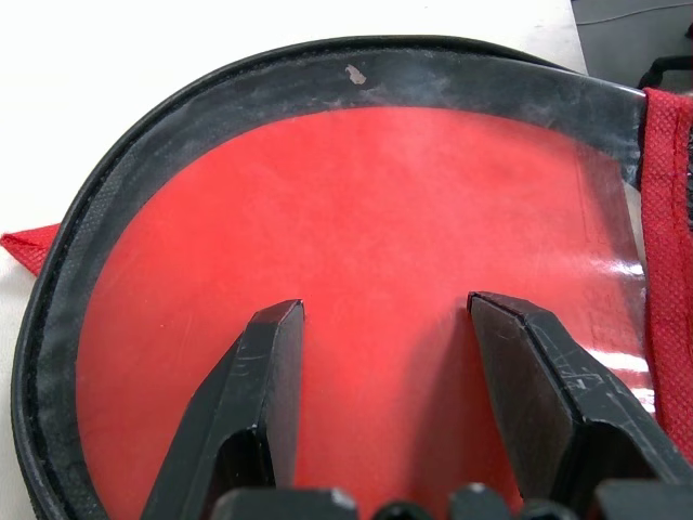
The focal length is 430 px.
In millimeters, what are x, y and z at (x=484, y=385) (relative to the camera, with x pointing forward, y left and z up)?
(102, -33, -30)

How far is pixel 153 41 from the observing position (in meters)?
0.170

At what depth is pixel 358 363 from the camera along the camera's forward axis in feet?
0.342

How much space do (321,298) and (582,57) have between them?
0.451ft

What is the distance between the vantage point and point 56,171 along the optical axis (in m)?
0.139

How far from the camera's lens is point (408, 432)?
97 millimetres

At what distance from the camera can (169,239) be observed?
0.395 ft

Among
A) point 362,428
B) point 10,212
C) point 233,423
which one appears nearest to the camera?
point 233,423

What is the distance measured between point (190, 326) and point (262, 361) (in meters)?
0.046

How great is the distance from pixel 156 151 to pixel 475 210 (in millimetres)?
98

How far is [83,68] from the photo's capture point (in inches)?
6.44

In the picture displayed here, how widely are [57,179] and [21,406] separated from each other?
78mm

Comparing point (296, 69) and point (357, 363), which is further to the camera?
point (296, 69)

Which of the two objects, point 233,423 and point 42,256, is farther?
point 42,256

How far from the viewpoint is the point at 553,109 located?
0.135 m

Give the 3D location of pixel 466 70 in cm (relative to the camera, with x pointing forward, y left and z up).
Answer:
(14.0, -4.0, 6.3)

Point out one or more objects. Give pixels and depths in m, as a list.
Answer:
- paddle (347, 293): 0.114 m

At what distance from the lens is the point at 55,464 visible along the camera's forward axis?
0.294 feet
